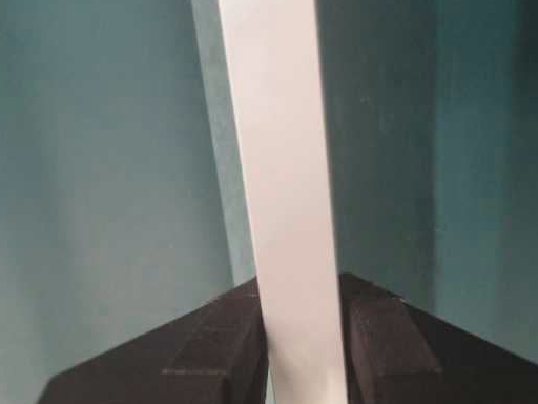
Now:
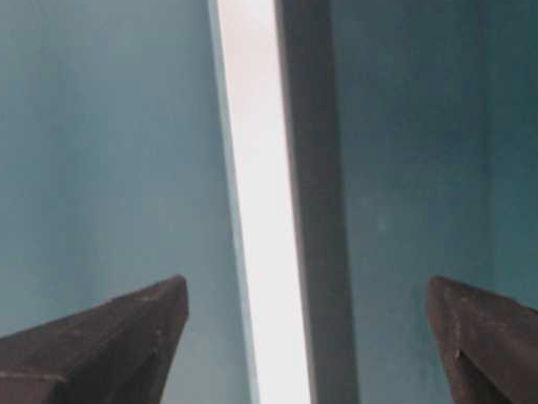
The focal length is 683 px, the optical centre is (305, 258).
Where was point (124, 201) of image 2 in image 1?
[74, 91]
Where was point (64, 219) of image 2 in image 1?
[1, 113]
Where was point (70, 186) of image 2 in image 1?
[4, 73]
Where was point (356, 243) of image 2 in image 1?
[359, 144]
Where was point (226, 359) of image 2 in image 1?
[207, 269]
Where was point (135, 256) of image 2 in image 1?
[93, 157]
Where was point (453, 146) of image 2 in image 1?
[484, 28]
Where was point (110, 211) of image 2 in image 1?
[58, 104]
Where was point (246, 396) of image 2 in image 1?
hidden
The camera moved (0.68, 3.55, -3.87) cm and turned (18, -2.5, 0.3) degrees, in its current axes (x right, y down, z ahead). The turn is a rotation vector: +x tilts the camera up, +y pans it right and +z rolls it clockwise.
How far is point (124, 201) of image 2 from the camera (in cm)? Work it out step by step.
Same point in image 1: (74, 91)
Lens distortion: small
Corrected for the turn = (74, 91) rotated by (-18, 2.5, -0.3) degrees = (112, 311)
Disparity in y = 311 - 201 = 110 px
Pixels from centre = 311 - 258 = 53 px
Depth = (focal length * move down - pixels from centre * move ahead) / disparity = (683 * 3.55 - 53 * (-3.87)) / 110 = (2424.65 - (-205.11)) / 110 = 2629.76 / 110 = 23.9 cm
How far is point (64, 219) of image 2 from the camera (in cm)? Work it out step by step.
Same point in image 1: (1, 113)
Lens distortion: small
Corrected for the turn = (1, 113) rotated by (-18, 2.5, -0.3) degrees = (41, 332)
Disparity in y = 332 - 219 = 113 px
Pixels from centre = 332 - 258 = 74 px
Depth = (focal length * move down - pixels from centre * move ahead) / disparity = (683 * 3.55 - 74 * (-3.87)) / 113 = (2424.65 - (-286.38)) / 113 = 2711.03 / 113 = 24.0 cm
